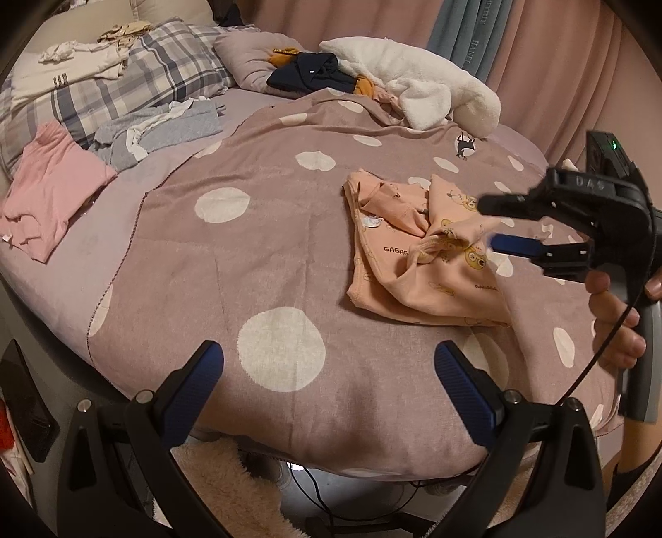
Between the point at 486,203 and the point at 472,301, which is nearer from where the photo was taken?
the point at 486,203

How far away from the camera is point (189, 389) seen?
7.5 cm

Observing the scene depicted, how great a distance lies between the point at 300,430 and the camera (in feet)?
0.497

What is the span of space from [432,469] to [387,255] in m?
0.206

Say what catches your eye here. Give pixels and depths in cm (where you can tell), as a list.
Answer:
- dotted blanket [257, 232]: 24.8 cm
- bed [290, 439]: 14.9 cm
- pink garment [46, 195]
- peach garment [418, 265]: 22.7 cm

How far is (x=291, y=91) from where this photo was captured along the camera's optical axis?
597 millimetres

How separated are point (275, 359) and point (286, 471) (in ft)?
1.507

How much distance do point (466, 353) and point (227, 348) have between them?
0.676ft

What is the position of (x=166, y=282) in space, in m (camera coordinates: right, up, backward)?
(-0.144, -0.010, -0.188)

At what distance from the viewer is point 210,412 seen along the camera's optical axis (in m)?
0.142

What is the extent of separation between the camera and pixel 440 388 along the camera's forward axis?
0.592 ft

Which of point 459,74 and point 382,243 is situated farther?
point 459,74

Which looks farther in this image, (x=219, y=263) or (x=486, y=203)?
(x=219, y=263)

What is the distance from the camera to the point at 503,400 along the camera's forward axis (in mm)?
62

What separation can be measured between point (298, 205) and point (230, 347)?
7.07 inches

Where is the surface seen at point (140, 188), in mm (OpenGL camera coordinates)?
(-254, 108, -254)

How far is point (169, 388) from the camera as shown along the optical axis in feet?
0.224

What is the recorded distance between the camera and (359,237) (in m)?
0.246
